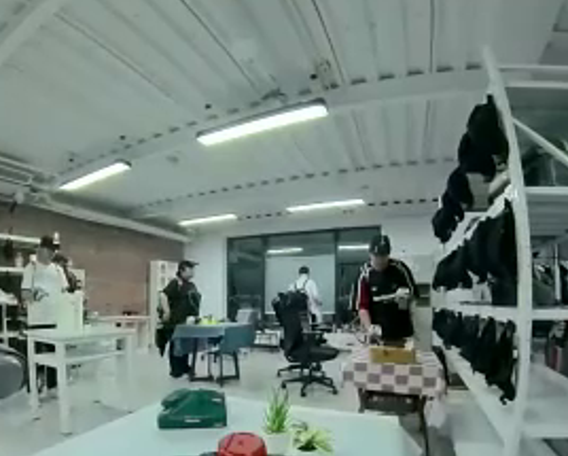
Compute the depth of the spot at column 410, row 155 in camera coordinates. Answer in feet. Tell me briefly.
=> Close to 13.3 ft.
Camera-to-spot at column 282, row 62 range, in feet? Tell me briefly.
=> 8.2 ft, roughly.
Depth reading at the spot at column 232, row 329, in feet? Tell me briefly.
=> Its depth is about 11.4 ft.
